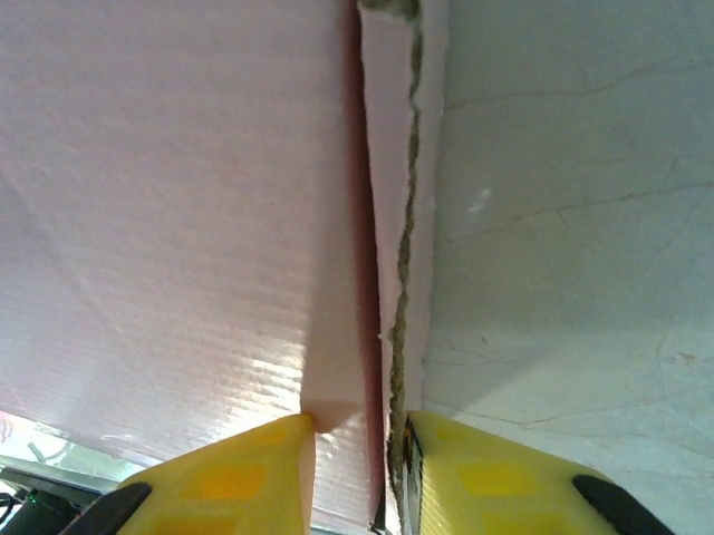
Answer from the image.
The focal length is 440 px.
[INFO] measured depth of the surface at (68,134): 0.105 meters
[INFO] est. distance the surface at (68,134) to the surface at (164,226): 0.031 meters
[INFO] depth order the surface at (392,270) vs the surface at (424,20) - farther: the surface at (392,270)
